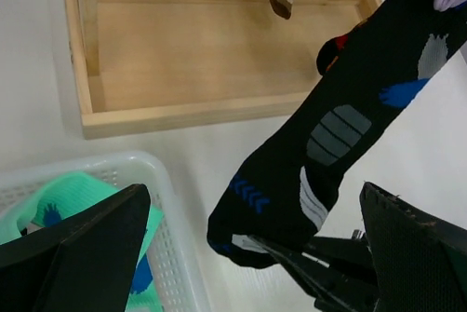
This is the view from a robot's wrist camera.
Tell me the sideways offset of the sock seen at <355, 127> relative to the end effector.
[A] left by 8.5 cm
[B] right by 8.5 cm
[B] right by 8.5 cm
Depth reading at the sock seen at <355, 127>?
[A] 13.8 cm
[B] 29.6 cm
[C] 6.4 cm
[B] 29.6 cm
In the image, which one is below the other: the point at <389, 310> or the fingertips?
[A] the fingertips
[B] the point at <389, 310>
[B] the point at <389, 310>
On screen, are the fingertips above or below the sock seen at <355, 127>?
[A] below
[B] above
[A] below
